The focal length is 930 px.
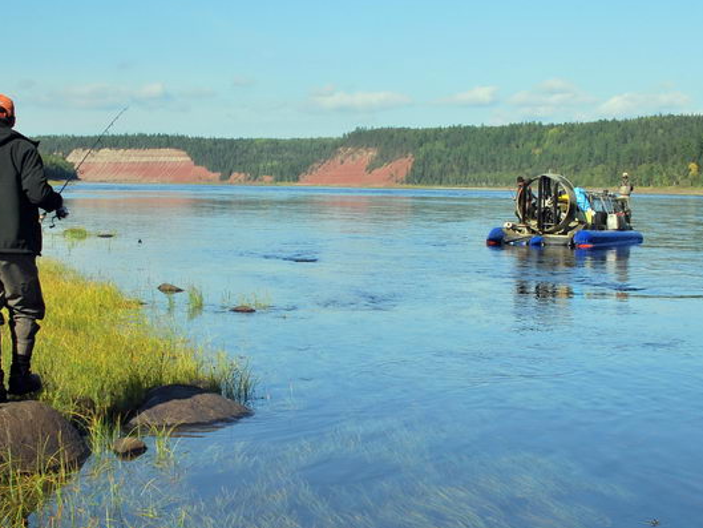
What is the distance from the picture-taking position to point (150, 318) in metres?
17.4

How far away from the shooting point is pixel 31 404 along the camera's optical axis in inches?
314

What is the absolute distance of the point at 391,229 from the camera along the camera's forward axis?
5429cm

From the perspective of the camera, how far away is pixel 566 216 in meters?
41.0

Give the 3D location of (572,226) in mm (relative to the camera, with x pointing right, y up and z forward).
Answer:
(9717, 1642, 41581)

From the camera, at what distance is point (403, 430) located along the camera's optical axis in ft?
33.7

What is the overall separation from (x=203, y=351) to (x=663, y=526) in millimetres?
7997

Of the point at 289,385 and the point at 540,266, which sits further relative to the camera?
the point at 540,266

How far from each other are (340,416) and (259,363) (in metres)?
3.37

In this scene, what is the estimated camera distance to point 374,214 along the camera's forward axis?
2987 inches

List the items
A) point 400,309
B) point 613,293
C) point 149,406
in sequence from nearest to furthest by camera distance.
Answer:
point 149,406, point 400,309, point 613,293

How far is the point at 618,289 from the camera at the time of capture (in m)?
25.5

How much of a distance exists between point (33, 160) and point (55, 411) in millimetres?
2247

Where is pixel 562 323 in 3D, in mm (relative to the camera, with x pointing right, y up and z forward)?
(4256, -1208, 19002)

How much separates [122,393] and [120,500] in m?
2.93

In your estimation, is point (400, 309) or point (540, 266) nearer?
point (400, 309)

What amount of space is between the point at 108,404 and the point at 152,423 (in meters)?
0.61

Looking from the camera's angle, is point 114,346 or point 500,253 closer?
point 114,346

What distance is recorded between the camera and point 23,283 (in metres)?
7.95

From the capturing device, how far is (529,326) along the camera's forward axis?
60.5ft

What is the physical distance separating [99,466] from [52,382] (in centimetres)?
187

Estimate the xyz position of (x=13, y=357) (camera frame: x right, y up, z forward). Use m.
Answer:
(-3.14, -0.87, 8.47)

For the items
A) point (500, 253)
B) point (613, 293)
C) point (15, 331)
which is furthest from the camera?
point (500, 253)
